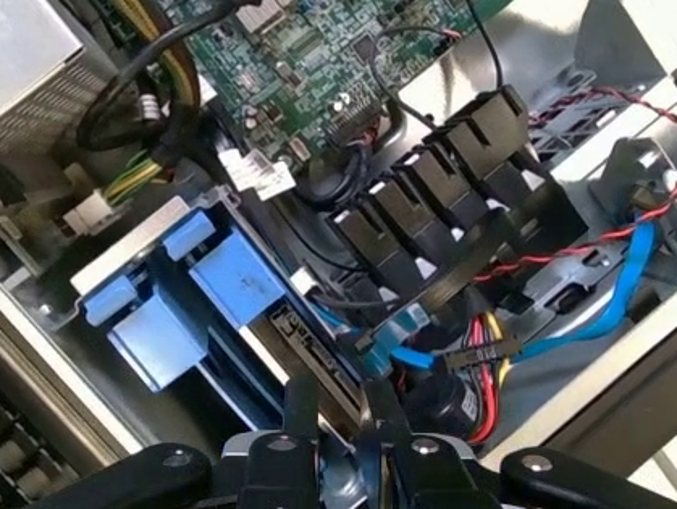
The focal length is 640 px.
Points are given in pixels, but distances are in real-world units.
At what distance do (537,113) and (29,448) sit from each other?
335 millimetres

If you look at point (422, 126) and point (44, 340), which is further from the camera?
point (422, 126)

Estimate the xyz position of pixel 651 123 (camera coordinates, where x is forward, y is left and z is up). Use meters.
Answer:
(0.296, -0.142, 0.060)

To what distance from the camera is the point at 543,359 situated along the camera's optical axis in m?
0.243

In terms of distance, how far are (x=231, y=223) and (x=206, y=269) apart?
17 mm

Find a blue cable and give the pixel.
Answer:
(608, 317)

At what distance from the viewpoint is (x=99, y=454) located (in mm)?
367

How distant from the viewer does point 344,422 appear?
22.9 centimetres

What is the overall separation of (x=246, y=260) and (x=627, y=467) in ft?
0.500

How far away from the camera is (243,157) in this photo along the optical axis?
0.941ft

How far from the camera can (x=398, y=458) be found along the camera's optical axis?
0.112m

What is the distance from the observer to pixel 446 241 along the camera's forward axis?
28.4cm

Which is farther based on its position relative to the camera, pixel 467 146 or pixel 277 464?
pixel 467 146

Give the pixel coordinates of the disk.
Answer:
(196,304)

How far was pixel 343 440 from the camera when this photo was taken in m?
0.230

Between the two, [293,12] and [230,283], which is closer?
[230,283]

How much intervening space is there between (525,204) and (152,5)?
0.180 m

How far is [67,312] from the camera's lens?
20.2 centimetres

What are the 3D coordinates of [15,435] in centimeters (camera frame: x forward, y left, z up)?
(32.7, 17.0, -9.6)
